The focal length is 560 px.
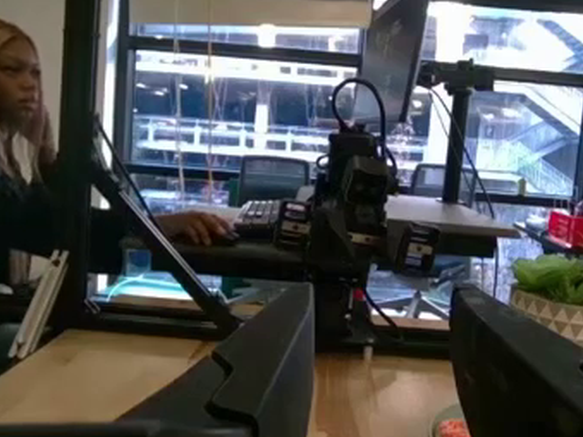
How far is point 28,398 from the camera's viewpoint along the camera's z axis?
57.9 centimetres

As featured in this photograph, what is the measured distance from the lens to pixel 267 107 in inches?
137.72

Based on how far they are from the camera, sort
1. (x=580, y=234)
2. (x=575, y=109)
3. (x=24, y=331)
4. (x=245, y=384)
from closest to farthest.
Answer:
(x=245, y=384) → (x=24, y=331) → (x=580, y=234) → (x=575, y=109)

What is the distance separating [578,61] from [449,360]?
3.185m

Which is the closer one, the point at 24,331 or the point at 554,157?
the point at 24,331

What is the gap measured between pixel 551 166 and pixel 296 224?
325.2 centimetres

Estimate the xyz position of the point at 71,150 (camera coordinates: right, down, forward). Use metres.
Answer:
(-0.280, -0.087, 0.731)

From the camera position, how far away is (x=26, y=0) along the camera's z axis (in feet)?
10.382

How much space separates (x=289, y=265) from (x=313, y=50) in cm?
261.7

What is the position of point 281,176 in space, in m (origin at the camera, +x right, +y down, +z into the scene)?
(-0.053, -0.242, 3.204)

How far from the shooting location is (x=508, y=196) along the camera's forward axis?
3449 millimetres

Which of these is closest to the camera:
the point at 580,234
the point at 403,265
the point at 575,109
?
the point at 403,265

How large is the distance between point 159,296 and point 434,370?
0.426 metres

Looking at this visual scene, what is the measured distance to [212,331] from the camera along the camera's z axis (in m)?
0.776

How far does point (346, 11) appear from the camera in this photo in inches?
131.27

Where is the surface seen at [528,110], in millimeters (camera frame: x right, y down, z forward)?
(1485, -672, 3375)

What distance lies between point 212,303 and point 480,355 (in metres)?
0.706

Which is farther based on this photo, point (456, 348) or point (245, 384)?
point (456, 348)

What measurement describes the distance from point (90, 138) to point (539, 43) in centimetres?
326.2

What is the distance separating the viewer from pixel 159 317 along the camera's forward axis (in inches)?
31.86

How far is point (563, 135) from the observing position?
3.371 m

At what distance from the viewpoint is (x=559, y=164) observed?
3.395 metres

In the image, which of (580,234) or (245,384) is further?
(580,234)
